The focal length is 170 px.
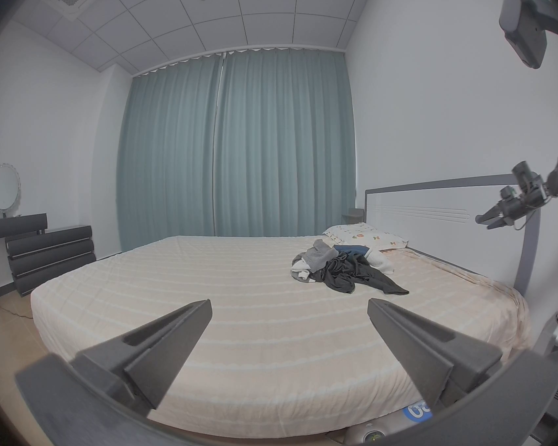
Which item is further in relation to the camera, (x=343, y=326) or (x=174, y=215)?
(x=174, y=215)

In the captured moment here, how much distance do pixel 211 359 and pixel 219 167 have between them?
1.94 metres

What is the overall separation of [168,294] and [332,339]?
576 mm

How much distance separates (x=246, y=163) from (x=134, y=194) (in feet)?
5.46

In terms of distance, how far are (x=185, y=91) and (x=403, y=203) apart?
9.201ft

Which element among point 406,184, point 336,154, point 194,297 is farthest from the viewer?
point 336,154

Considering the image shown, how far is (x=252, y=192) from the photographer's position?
1.93 meters

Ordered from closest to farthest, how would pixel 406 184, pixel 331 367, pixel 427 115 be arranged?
pixel 331 367, pixel 427 115, pixel 406 184

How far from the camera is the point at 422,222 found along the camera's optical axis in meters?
0.83

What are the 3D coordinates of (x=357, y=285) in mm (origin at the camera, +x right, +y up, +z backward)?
(315, -253, -625)

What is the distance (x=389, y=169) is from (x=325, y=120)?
1.07m

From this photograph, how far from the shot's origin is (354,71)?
152.1 centimetres

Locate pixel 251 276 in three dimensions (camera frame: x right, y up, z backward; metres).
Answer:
(-0.123, -0.240, -0.745)

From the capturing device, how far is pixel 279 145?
185.4 centimetres

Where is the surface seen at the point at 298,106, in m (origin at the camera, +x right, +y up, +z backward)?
(0.216, 1.406, -1.789)

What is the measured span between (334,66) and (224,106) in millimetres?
1566

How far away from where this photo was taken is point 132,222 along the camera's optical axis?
6.583ft

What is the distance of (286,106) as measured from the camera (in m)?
1.79

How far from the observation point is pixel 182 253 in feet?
3.50

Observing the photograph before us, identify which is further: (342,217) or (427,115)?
(342,217)

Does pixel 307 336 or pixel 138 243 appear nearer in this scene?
pixel 307 336

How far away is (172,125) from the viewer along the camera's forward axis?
6.018 ft

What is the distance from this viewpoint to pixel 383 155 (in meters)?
1.25
